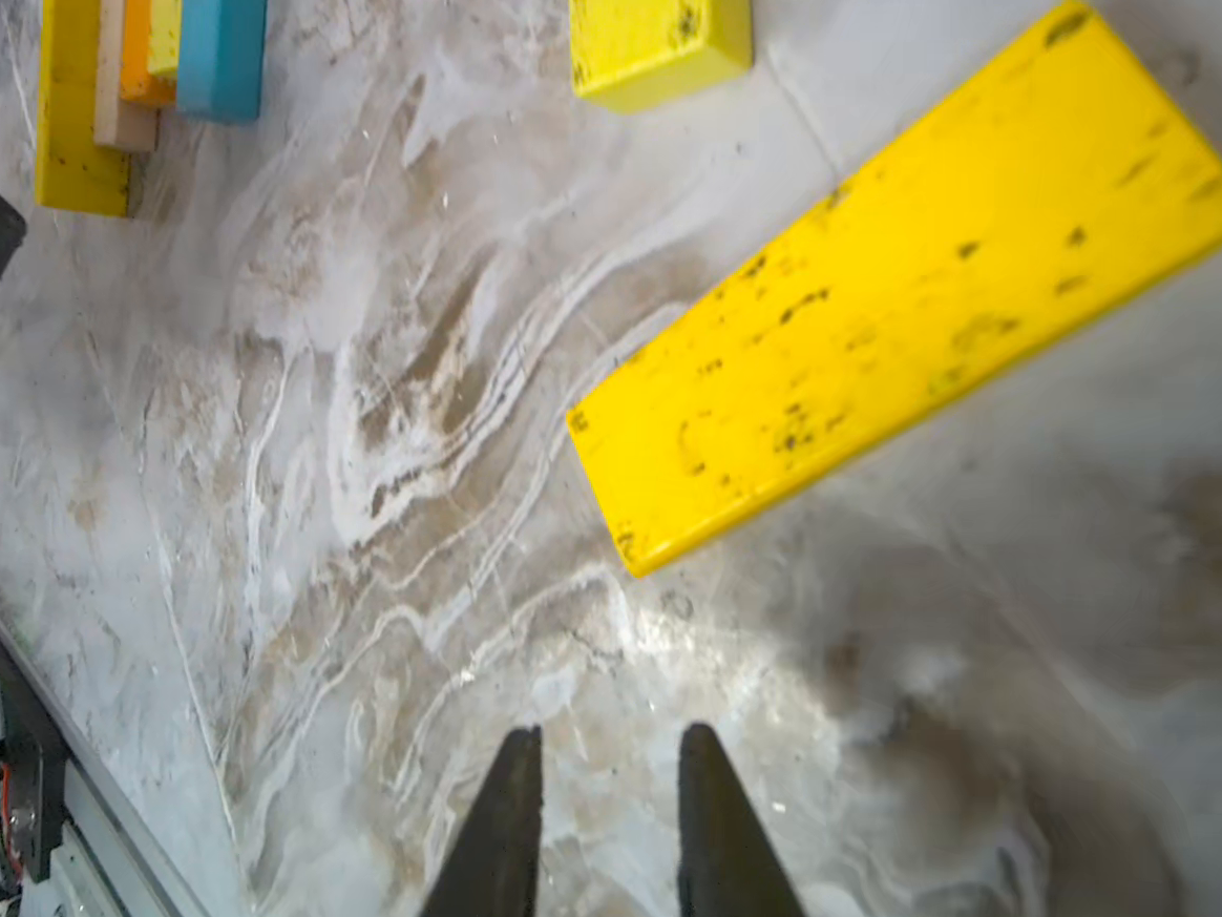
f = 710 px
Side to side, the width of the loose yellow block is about 3 cm.
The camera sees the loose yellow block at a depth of 9 cm.
